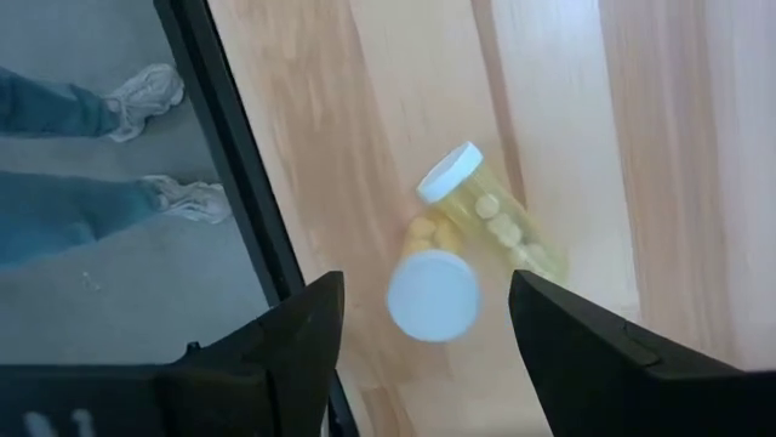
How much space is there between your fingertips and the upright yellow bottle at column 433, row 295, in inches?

0.1 in, roughly.

